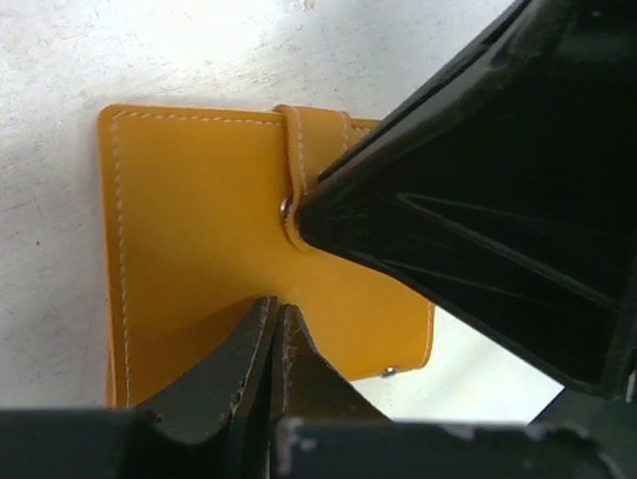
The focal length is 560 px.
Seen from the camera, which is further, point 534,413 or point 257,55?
point 534,413

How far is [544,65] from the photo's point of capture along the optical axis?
75mm

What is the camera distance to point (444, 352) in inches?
8.33

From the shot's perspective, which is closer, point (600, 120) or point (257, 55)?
point (600, 120)

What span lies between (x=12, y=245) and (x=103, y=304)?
26mm

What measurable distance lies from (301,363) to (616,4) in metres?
0.070

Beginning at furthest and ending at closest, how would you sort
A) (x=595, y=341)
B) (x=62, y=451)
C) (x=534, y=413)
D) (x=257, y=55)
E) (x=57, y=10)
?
(x=534, y=413) > (x=257, y=55) > (x=57, y=10) > (x=595, y=341) > (x=62, y=451)

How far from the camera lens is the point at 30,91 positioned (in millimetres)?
126

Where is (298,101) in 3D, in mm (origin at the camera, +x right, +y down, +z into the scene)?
(-6, -41, 167)

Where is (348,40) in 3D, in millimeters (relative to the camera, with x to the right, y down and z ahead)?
(9, -62, 176)

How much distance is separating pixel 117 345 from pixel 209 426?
0.237 feet

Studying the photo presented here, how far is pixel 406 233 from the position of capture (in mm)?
122

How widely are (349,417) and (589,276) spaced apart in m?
0.049

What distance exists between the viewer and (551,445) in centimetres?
3.3

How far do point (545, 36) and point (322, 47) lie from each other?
108 millimetres

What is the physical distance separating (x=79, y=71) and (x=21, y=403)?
0.266 feet

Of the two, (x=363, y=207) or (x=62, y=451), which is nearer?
(x=62, y=451)

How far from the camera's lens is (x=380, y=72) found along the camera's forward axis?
7.26 inches

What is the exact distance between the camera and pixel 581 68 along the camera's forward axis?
7.3 centimetres

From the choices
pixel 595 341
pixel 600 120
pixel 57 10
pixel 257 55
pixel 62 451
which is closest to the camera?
pixel 62 451

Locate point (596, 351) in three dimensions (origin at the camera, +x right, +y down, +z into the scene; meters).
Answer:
(0.052, 0.021, 0.105)

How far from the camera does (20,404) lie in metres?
0.129

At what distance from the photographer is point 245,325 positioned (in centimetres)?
12.1
